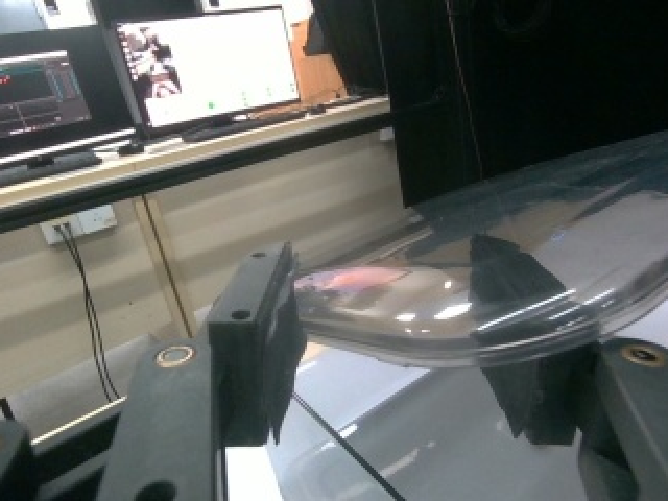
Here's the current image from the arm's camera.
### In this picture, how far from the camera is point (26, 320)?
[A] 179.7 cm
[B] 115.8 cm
B

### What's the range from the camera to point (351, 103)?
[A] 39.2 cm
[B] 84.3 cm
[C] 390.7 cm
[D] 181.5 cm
D

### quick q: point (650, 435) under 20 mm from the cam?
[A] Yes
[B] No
B

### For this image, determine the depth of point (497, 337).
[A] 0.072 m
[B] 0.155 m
A

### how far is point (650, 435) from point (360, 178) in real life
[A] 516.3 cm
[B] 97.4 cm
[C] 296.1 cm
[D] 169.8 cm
D

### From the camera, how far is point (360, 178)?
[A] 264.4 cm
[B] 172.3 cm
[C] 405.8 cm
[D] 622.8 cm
B

